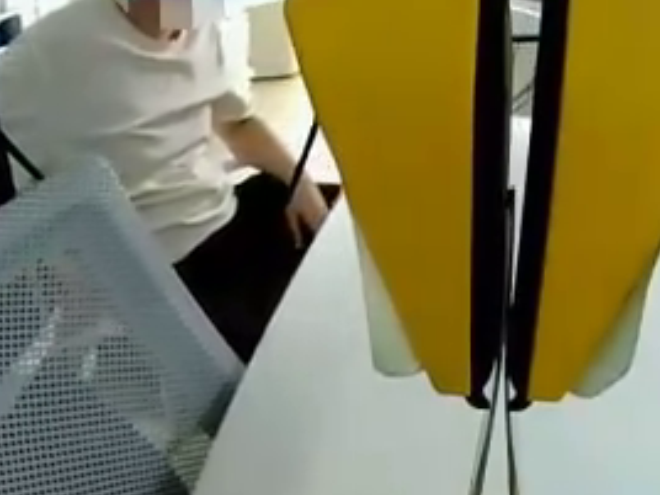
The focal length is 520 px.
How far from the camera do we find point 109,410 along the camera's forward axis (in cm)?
24.9

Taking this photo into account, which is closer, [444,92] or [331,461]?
[444,92]

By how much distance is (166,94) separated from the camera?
770 millimetres

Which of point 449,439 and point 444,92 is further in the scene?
point 449,439

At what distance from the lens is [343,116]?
0.05m

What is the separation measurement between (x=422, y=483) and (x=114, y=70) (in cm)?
68.7

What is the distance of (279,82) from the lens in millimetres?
4055

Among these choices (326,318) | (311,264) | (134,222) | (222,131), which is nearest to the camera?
(134,222)

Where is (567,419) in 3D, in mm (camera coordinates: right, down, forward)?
(124, 91, 244)

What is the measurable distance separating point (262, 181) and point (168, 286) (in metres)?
0.74

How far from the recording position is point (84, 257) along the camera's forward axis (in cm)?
25.6

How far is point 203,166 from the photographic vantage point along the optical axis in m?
0.86

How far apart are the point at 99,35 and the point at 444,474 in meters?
0.71

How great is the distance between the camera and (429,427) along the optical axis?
10.14 inches

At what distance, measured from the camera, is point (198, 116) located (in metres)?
0.85

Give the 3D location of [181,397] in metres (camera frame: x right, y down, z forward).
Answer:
(-0.090, 0.081, 0.287)

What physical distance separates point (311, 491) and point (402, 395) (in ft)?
0.25

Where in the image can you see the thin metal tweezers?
(496, 474)
